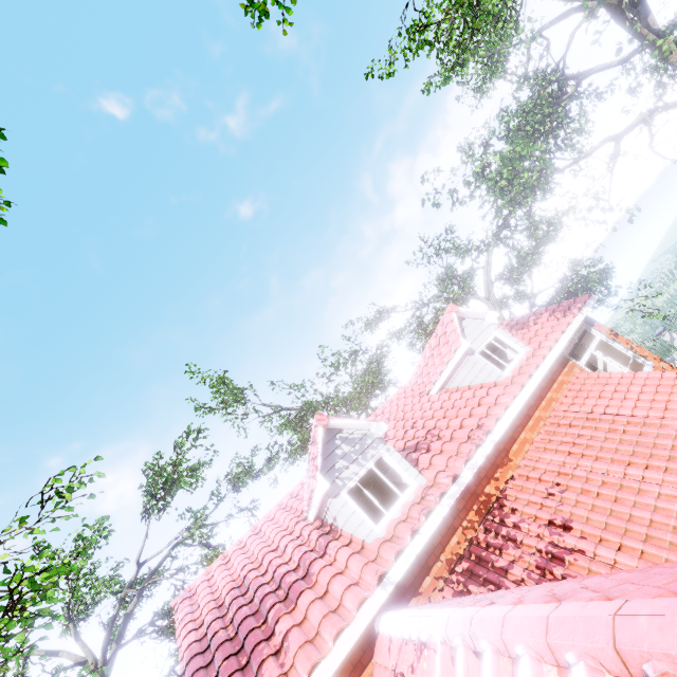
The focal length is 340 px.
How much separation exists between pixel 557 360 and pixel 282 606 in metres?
10.2

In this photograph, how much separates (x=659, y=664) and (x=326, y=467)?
6.67 m

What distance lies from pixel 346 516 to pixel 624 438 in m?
6.50

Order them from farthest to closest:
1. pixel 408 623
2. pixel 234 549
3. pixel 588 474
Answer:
pixel 234 549 > pixel 588 474 > pixel 408 623

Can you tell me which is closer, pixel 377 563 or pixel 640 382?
pixel 377 563

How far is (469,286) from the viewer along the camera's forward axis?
745 inches

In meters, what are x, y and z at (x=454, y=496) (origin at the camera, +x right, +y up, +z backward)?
(2.44, -3.33, -7.12)

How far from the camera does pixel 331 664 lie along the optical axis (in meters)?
5.27

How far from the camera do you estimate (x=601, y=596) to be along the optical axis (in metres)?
2.45

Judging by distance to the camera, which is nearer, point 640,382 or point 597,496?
point 597,496

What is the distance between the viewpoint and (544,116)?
13.3 m

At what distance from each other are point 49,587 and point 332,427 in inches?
225

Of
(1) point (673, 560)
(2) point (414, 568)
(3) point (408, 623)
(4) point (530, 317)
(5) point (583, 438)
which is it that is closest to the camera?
(3) point (408, 623)

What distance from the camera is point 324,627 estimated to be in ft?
18.7

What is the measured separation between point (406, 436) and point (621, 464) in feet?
16.8

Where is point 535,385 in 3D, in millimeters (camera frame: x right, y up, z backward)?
(5409, -1291, -9281)

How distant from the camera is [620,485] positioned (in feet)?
22.2

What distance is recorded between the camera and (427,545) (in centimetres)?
704

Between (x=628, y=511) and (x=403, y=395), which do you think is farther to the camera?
(x=403, y=395)

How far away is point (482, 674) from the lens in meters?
2.84

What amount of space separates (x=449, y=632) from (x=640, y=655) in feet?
7.60

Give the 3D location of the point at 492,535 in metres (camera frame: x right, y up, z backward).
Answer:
(3.25, -4.17, -7.16)

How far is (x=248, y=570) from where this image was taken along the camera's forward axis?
860cm
